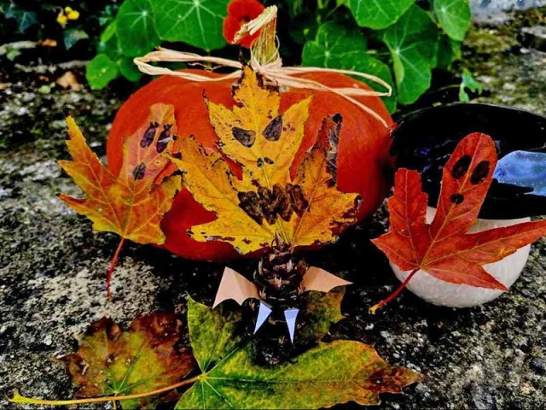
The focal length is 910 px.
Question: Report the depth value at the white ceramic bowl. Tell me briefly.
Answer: About 69.1 cm from the camera.

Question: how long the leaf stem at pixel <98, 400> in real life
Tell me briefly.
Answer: close to 12.6 cm

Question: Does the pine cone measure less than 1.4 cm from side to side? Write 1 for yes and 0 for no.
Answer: 0

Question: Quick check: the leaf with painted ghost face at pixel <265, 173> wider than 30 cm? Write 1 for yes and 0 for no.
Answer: 0

